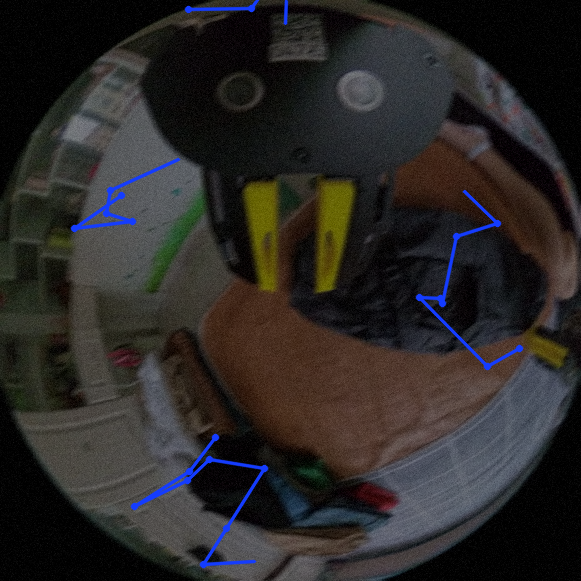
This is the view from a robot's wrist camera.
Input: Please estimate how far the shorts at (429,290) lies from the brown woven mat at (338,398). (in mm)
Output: 312
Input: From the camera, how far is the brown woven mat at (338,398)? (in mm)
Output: 343
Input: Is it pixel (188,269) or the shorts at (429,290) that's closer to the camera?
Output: shorts at (429,290)
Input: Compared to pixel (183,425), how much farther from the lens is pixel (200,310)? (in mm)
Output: 971
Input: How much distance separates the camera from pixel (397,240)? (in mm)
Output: 284
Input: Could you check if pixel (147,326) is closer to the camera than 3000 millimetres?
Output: Yes
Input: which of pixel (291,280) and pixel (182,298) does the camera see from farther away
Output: pixel (182,298)
